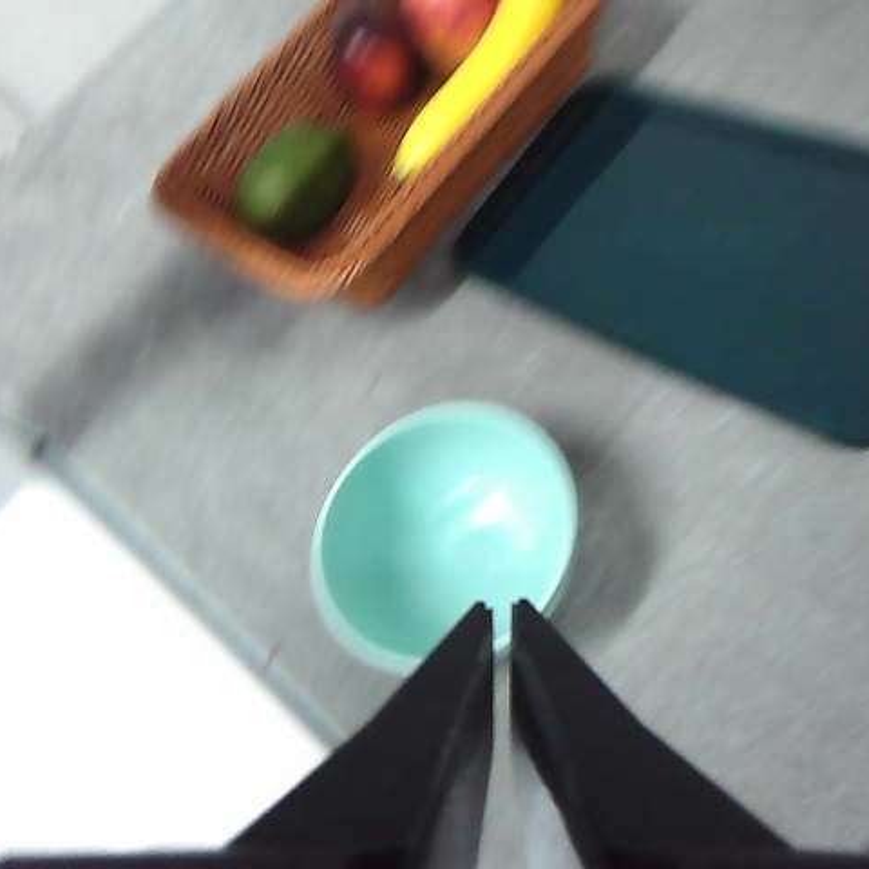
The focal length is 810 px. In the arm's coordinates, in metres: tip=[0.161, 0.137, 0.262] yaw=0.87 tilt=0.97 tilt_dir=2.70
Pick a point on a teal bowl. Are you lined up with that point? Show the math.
Teal bowl: pixel (449, 515)
Going straight down, the gripper lands at: (715, 821)
Offset right in the picture ~ -0.109 m
Offset up in the picture ~ 0.141 m
Picture right, in the arm's axes = (cos(yaw), sin(yaw)) = (cos(0.87), sin(0.87)) = (0.645, 0.764)
Picture up, in the arm's axes = (-sin(yaw), cos(yaw)) = (-0.764, 0.645)
Move = offset right * picture right + offset up * picture up = -0.109 * (0.645, 0.764) + 0.141 * (-0.764, 0.645) = (-0.178, 0.008) m
Target = tip + move = (0.161, 0.137) + (-0.178, 0.008) = (-0.017, 0.145) m
Distance to move = sqrt((-0.178)**2 + 0.008**2) = 0.178 m
Lined up (within 0.02 m)? 0.178 >= 0.02, so no
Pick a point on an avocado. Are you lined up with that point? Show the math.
Avocado: pixel (296, 181)
Going straight down, the gripper lands at: (715, 821)
Offset right in the picture ~ -0.197 m
Offset up in the picture ~ 0.358 m
Picture right, in the arm's axes = (cos(yaw), sin(yaw)) = (cos(0.87), sin(0.87)) = (0.645, 0.764)
Picture up, in the arm's axes = (-sin(yaw), cos(yaw)) = (-0.764, 0.645)
Move = offset right * picture right + offset up * picture up = -0.197 * (0.645, 0.764) + 0.358 * (-0.764, 0.645) = (-0.401, 0.080) m
Target = tip + move = (0.161, 0.137) + (-0.401, 0.080) = (-0.240, 0.217) m
Distance to move = sqrt((-0.401)**2 + 0.080**2) = 0.409 m
Lined up (within 0.02 m)? 0.409 >= 0.02, so no
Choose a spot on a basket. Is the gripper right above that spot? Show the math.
Basket: pixel (364, 252)
Going straight down, the gripper lands at: (715, 821)
Offset right in the picture ~ -0.136 m
Offset up in the picture ~ 0.270 m
Picture right, in the arm's axes = (cos(yaw), sin(yaw)) = (cos(0.87), sin(0.87)) = (0.645, 0.764)
Picture up, in the arm's axes = (-sin(yaw), cos(yaw)) = (-0.764, 0.645)
Move = offset right * picture right + offset up * picture up = -0.136 * (0.645, 0.764) + 0.270 * (-0.764, 0.645) = (-0.294, 0.070) m
Target = tip + move = (0.161, 0.137) + (-0.294, 0.070) = (-0.133, 0.207) m
Distance to move = sqrt((-0.294)**2 + 0.070**2) = 0.302 m
Lined up (within 0.02 m)? 0.302 >= 0.02, so no
